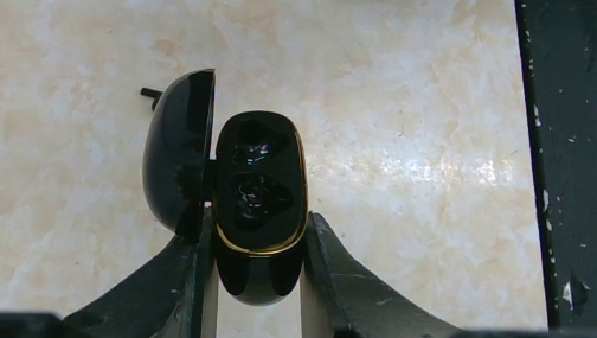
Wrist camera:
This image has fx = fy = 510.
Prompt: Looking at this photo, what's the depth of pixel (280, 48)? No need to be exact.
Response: about 400 millimetres

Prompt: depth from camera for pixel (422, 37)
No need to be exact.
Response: about 409 millimetres

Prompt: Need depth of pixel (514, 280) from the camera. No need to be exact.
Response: about 354 millimetres

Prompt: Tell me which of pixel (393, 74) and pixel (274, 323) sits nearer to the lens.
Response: pixel (274, 323)

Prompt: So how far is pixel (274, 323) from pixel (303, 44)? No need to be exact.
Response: about 210 millimetres

